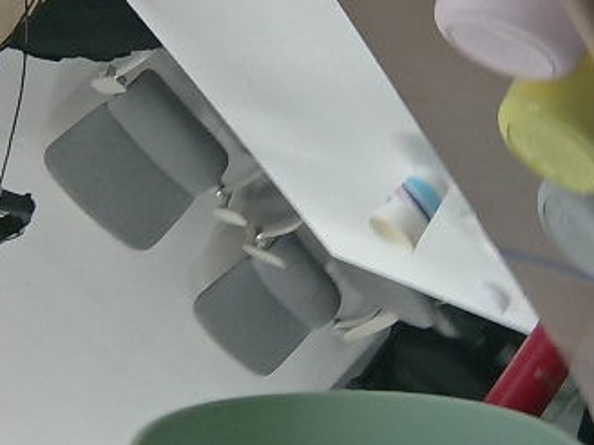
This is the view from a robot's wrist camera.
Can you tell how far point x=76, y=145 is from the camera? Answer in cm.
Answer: Around 246.8 cm
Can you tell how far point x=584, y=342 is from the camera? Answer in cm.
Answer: Around 93.0 cm
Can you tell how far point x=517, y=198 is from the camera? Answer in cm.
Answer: Around 76.6 cm
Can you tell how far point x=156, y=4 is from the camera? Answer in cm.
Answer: Around 126.2 cm
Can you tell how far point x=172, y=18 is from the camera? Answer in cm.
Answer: Around 126.5 cm
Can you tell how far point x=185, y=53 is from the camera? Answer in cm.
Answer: Around 134.3 cm
